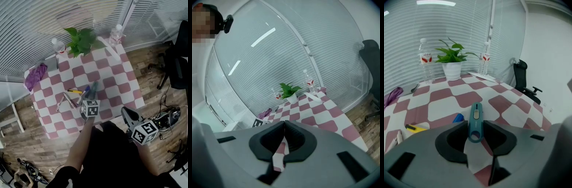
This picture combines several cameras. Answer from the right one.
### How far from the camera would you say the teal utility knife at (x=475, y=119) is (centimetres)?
Roughly 10.6 centimetres from the viewpoint.

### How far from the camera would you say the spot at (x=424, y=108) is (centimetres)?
Roughly 12.5 centimetres from the viewpoint.

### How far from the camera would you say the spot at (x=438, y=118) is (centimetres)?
Roughly 11.4 centimetres from the viewpoint.

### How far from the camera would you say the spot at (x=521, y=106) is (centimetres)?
Roughly 19.3 centimetres from the viewpoint.

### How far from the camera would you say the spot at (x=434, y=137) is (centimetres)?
Roughly 3.9 centimetres from the viewpoint.

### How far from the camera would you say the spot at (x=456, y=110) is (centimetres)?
Roughly 14.5 centimetres from the viewpoint.

